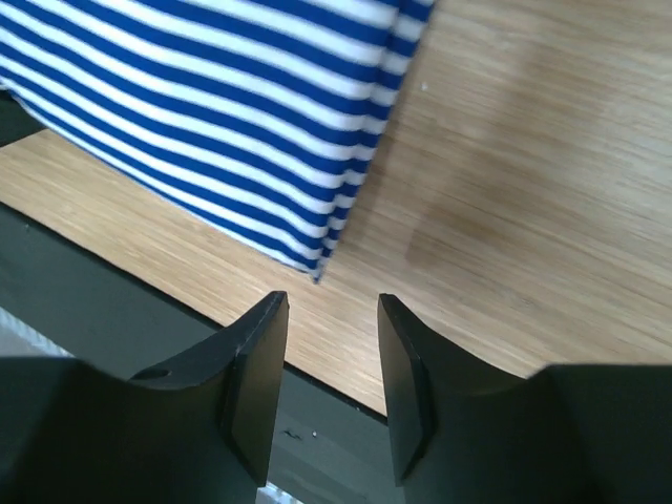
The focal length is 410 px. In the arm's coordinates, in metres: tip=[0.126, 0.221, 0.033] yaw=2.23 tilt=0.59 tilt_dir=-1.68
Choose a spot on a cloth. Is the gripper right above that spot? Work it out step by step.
Cloth: at (244, 109)
Going straight down, the gripper lands at: (355, 271)
Gap right in the image ~ -0.034 m
Gap up in the image ~ 0.063 m
Image right, in the arm's axes = (cos(yaw), sin(yaw)) = (cos(2.23), sin(2.23)) = (-0.612, 0.790)
Image up, in the arm's axes = (-sin(yaw), cos(yaw)) = (-0.790, -0.612)
Move = gap right * image right + gap up * image up = -0.034 * (-0.612, 0.790) + 0.063 * (-0.790, -0.612) = (-0.029, -0.065) m
Goal = tip + move = (0.126, 0.221) + (-0.029, -0.065) = (0.097, 0.156) m
Distance to move = sqrt((-0.029)**2 + (-0.065)**2) = 0.071 m
Lined up (within 0.02 m)? 0.071 >= 0.02, so no
